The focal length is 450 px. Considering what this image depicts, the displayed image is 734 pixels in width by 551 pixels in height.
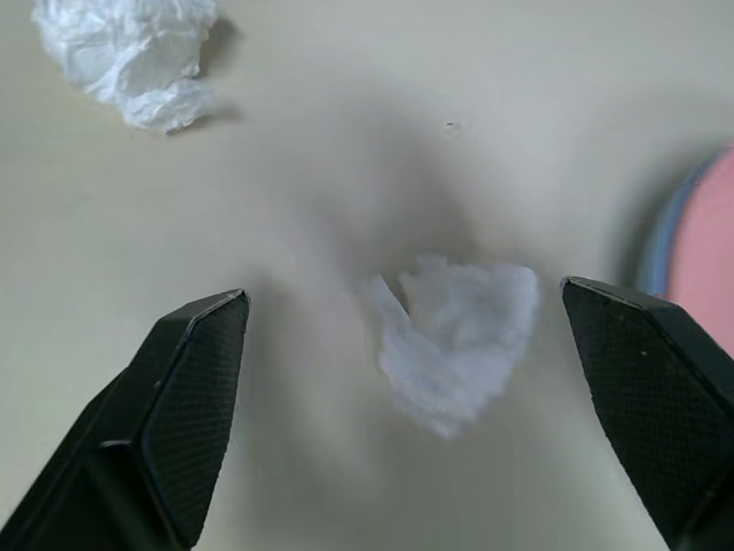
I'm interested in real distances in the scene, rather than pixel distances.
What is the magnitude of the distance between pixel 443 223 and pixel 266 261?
58 millimetres

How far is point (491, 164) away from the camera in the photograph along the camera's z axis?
16.2cm

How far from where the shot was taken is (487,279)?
0.449 ft

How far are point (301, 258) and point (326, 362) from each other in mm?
31

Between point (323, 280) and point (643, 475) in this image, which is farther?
point (323, 280)

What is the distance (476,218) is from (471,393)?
0.059 m

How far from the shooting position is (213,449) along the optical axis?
0.077m

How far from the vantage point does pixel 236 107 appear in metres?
0.140

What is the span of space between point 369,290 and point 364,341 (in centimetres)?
1.5

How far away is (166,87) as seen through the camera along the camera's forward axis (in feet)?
0.412

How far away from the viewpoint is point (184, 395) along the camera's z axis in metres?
0.067

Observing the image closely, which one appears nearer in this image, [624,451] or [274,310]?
[624,451]

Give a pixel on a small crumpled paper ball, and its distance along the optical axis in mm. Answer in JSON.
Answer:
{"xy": [453, 339], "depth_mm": 129}

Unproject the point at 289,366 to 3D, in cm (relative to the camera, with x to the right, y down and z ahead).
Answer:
(-1.9, 2.5, 12.0)

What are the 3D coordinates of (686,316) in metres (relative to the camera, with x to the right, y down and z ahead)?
(0.052, 0.007, 0.071)

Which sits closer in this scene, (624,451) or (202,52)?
(624,451)

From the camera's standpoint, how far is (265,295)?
12.5 cm

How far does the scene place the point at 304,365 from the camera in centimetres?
12.1
